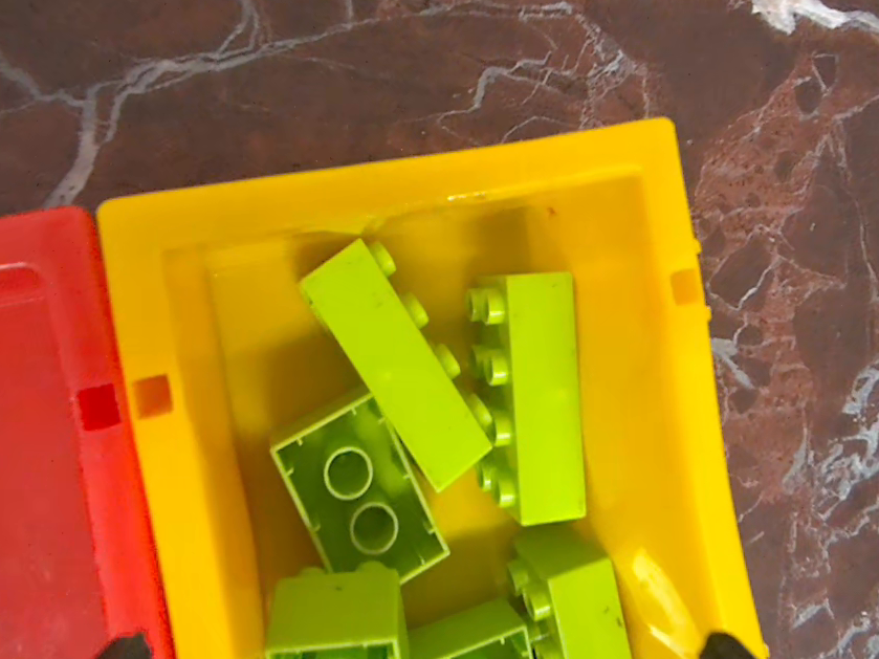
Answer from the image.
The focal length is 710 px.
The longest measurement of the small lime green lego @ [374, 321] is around 0.064 m.
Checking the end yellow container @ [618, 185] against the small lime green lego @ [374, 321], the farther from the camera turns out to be the small lime green lego.
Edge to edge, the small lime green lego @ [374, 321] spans 0.019 m.
